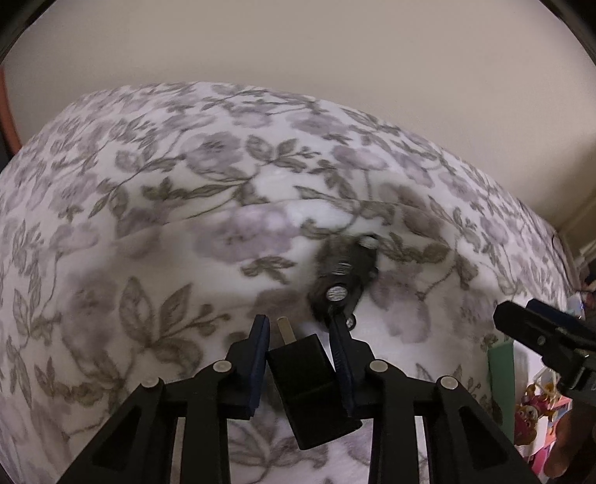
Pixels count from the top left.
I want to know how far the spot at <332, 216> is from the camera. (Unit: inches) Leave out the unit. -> 7.4
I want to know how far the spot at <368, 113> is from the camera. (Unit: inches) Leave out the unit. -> 12.8
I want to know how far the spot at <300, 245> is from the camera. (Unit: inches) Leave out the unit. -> 6.8
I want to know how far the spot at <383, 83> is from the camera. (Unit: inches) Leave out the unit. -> 11.6
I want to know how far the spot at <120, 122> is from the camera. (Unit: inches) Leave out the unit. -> 9.3
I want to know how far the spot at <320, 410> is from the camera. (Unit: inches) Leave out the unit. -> 3.3
